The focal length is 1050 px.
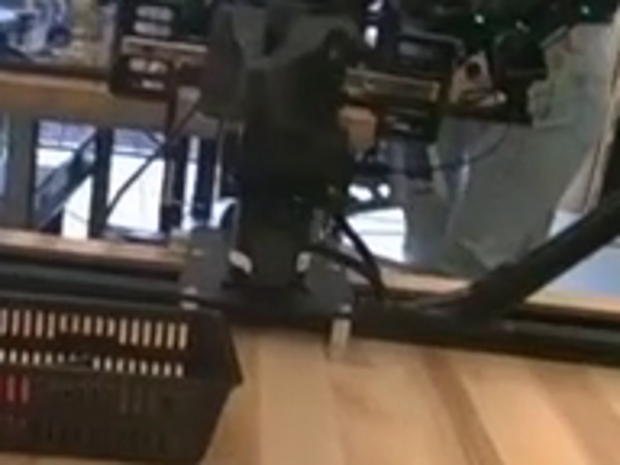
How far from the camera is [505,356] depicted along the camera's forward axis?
0.771 meters

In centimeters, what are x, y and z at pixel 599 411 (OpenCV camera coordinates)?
(17.4, 11.3, 69.2)

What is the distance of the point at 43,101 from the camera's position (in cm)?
200.5

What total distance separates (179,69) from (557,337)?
337mm

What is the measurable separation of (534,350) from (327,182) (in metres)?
0.188

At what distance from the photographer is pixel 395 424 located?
623 mm

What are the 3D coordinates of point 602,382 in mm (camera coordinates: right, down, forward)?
(189, 102, 748)

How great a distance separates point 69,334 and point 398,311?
0.878ft

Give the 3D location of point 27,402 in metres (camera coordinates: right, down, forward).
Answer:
(-0.136, 0.082, 0.491)

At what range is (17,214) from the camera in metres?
2.128

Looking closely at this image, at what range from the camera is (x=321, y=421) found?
61.1 cm

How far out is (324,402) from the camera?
639 millimetres

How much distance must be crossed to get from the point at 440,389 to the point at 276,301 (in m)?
0.133

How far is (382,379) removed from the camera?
692 millimetres

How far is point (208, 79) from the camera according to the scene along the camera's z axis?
22.84 inches

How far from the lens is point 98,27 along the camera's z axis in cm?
221.5
